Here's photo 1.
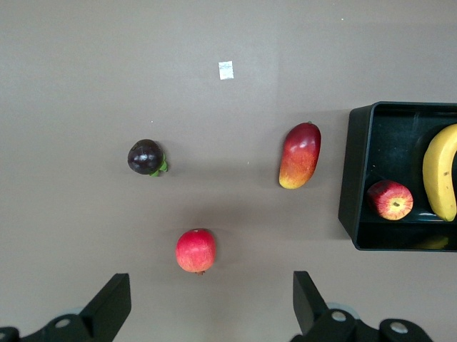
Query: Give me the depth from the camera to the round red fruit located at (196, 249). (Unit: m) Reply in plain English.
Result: The range from the camera to the round red fruit located at (196, 249) is 0.496 m.
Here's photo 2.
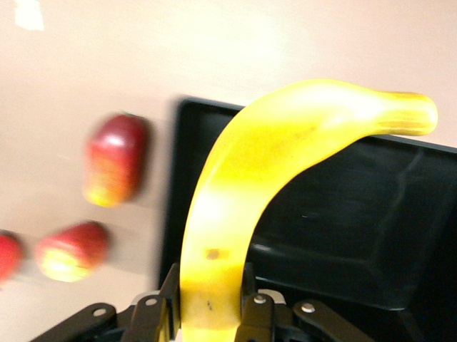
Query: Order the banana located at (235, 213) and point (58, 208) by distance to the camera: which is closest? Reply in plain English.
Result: Of the banana located at (235, 213) and point (58, 208), the one in front from the camera's view is the banana located at (235, 213).
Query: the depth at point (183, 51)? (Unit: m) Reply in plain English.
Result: Relative to the camera, point (183, 51) sits at a depth of 0.306 m.
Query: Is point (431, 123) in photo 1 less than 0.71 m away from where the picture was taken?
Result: yes
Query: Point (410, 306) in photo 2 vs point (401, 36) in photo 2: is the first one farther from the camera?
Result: yes
